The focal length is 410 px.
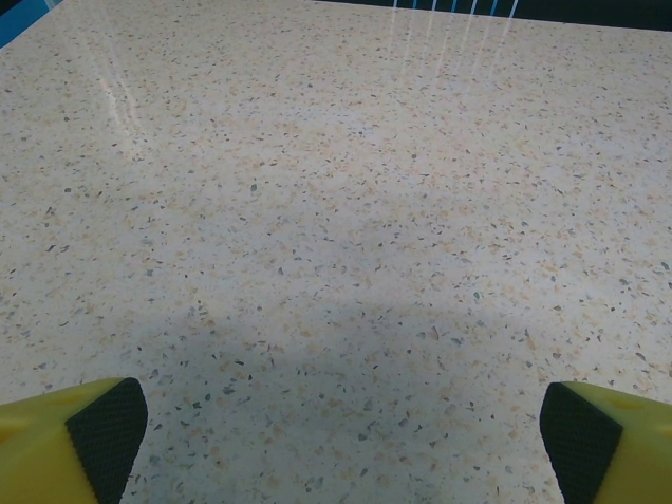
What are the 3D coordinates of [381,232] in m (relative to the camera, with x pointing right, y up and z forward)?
(0.023, 0.010, 0.210)

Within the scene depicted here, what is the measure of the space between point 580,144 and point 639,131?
0.157 ft

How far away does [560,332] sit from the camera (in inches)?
7.04

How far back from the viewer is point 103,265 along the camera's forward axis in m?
0.193

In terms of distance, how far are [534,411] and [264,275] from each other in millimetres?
126

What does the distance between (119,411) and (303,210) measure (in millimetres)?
147

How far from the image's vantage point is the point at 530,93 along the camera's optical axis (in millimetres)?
293

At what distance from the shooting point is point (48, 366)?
6.41 inches

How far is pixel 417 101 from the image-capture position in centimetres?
28.2

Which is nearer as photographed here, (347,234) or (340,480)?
(340,480)

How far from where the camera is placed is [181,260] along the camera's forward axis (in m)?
0.196

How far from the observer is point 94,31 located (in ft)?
1.085

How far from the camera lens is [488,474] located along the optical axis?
5.67 inches

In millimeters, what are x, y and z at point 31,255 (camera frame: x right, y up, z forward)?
(-146, -1, 195)

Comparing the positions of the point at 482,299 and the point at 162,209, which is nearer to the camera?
the point at 482,299

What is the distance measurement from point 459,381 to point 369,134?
0.524 ft

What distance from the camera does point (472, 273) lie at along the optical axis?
0.196 metres

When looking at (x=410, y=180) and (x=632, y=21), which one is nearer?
(x=410, y=180)

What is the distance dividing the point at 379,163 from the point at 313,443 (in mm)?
157

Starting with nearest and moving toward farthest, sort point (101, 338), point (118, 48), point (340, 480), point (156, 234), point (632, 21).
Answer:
point (340, 480) → point (101, 338) → point (156, 234) → point (118, 48) → point (632, 21)

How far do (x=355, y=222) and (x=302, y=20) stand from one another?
0.236m

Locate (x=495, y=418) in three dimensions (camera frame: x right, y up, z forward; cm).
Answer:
(6.1, -6.4, 15.6)

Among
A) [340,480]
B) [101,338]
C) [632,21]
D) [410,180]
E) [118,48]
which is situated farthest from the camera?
[632,21]
